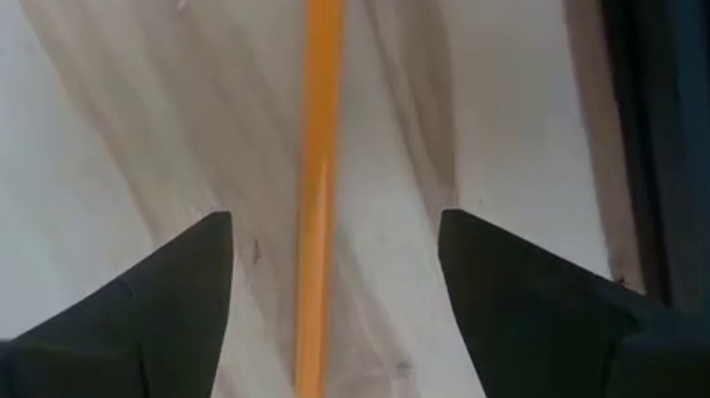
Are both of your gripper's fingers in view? Yes, both are visible.
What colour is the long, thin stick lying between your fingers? The stick is orange.
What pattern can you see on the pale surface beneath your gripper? It has a wood grain pattern with darker streaks.
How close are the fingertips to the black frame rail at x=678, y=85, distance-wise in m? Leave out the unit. 0.074
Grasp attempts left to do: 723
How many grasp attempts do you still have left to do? I have 723 grasp attempts left to do.
